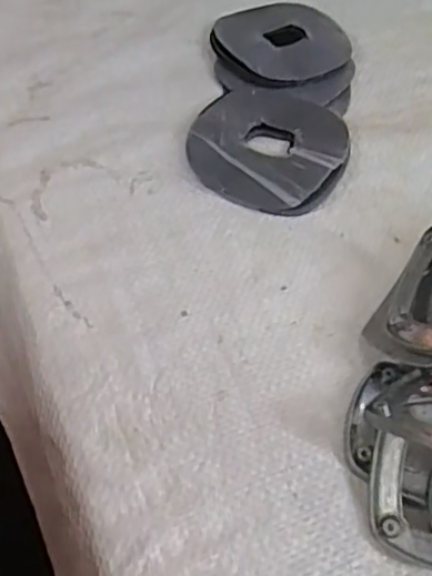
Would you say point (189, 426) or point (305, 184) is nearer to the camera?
point (189, 426)

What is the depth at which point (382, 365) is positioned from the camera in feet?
0.965

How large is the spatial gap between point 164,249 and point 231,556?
0.477 ft

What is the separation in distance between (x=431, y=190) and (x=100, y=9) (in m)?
0.249

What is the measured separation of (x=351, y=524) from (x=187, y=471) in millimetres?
68

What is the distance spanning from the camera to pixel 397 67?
16.62 inches

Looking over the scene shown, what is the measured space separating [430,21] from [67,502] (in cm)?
38.8

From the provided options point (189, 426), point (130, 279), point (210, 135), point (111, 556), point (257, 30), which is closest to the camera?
point (111, 556)

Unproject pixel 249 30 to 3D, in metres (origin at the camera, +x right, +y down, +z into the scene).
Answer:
(0.022, -0.168, 0.422)

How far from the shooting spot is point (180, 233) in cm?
33.9

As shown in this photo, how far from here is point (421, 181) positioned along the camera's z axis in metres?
0.358

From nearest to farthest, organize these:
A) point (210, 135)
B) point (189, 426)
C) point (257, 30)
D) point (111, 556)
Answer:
point (111, 556), point (189, 426), point (210, 135), point (257, 30)

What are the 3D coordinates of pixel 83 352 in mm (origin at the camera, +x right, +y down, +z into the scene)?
(-58, 28, 300)

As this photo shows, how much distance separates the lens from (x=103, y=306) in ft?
1.022

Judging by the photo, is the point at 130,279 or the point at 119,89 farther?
the point at 119,89

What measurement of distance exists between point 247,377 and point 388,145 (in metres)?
0.163

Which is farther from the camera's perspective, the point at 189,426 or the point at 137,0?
the point at 137,0

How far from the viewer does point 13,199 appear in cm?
34.5

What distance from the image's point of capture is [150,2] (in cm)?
44.4

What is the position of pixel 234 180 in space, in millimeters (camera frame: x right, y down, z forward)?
(10, -57, 351)

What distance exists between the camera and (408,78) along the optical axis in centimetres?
41.4

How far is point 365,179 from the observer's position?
0.358m

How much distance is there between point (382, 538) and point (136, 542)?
9.3cm
